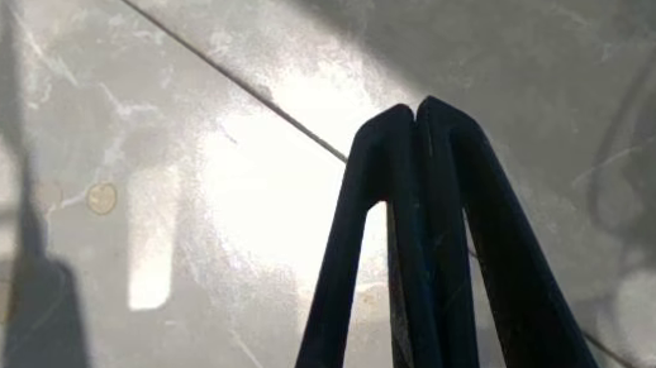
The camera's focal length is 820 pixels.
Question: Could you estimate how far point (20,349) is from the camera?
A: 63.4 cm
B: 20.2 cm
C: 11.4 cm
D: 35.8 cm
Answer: A

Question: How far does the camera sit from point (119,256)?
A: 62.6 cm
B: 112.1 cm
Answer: A

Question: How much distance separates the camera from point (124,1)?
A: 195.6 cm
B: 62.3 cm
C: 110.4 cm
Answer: B

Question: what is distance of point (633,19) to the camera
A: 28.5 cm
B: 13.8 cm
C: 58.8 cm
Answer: C

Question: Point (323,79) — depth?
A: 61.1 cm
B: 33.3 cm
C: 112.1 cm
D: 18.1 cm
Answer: A

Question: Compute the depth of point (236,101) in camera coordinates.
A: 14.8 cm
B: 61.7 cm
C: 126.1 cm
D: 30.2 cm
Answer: B

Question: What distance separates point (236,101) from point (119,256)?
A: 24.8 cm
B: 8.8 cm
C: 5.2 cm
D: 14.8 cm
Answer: D

